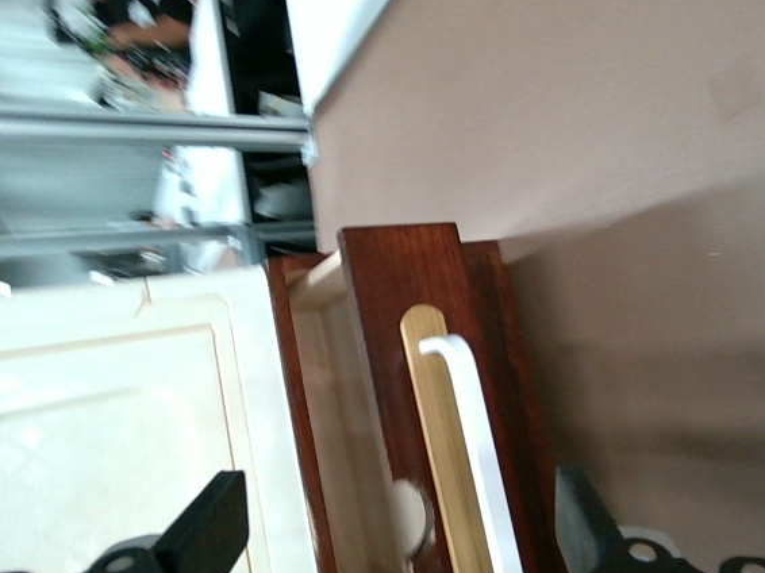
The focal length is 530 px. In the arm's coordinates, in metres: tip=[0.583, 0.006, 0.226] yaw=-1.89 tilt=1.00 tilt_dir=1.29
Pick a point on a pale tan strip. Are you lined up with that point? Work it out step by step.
Pale tan strip: at (445, 465)
Spot straight below the gripper: (762, 331)
Error right in the image ~ -0.074 m
Error up in the image ~ -0.063 m
Image right, in the arm's axes = (cos(yaw), sin(yaw)) = (cos(-1.89), sin(-1.89)) = (-0.314, -0.949)
Image up, in the arm's axes = (-sin(yaw), cos(yaw)) = (0.949, -0.314)
Move = error right * image right + error up * image up = -0.074 * (-0.314, -0.949) + (-0.063) * (0.949, -0.314) = (-0.037, 0.090) m
Target = tip + move = (0.583, 0.006) + (-0.037, 0.090) = (0.546, 0.096) m
Length of the move = sqrt((-0.037)**2 + 0.090**2) = 0.097 m
Lined up (within 0.02 m)? 0.097 >= 0.02, so no
